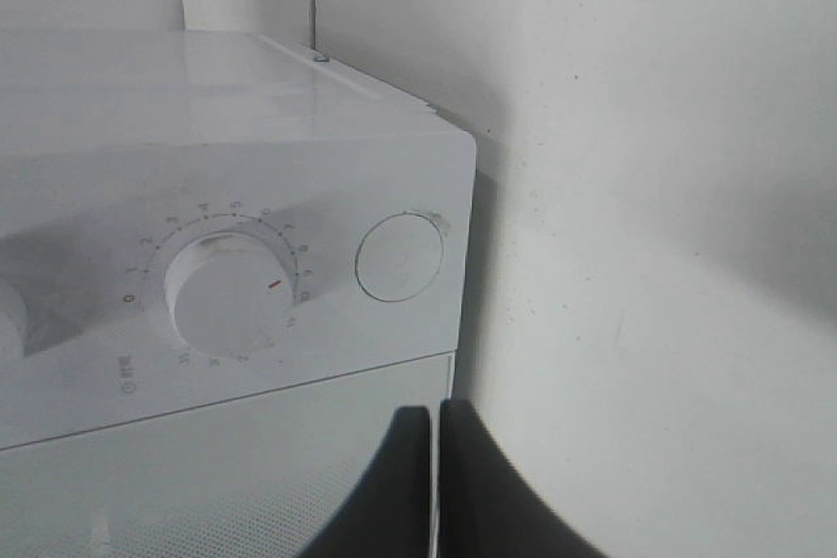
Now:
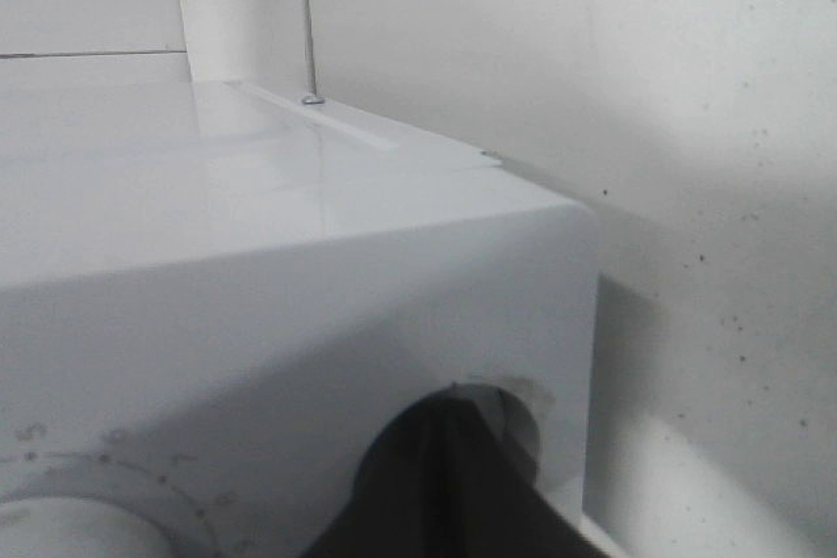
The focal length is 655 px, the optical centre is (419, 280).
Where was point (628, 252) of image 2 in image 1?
[496, 162]
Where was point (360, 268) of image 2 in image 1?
[367, 152]
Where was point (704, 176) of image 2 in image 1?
[527, 124]
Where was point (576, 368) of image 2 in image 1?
[462, 213]
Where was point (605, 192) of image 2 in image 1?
[488, 130]
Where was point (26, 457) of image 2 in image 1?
[232, 215]
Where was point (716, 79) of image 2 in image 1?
[533, 79]
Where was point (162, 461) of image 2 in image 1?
[281, 226]
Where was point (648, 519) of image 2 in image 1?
[498, 300]
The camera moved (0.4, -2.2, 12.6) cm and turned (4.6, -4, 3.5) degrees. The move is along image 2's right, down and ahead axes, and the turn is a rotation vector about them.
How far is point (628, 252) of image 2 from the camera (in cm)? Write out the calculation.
Match in image 1: (496, 162)
Lens distortion: small
Corrected for the turn = (496, 162) rotated by (-4.6, 4, -3.5) degrees = (536, 209)
Shift in x = 536 − 628 = -92 px
Pixels from centre = 536 − 419 = 117 px
Depth = (focal length × move right − pixels from centre × move ahead) / shift = (655 × 0.4 − 117 × 12.6) / (-92) = (262 − 1474.2) / (-92) = -1212.2 / (-92) = 13.2 cm
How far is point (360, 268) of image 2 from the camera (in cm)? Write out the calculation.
Match in image 1: (367, 152)
Lens distortion: small
Corrected for the turn = (367, 152) rotated by (-4.6, 4, -3.5) degrees = (407, 208)
Shift in y = 208 − 268 = -60 px
Pixels from centre = 208 − 280 = -72 px
Depth = (focal length × move down − pixels from centre × move ahead) / shift = (655 × (-2.2) − (-72) × 12.6) / (-60) = (-1441 − (-907.2)) / (-60) = -533.8 / (-60) = 8.9 cm
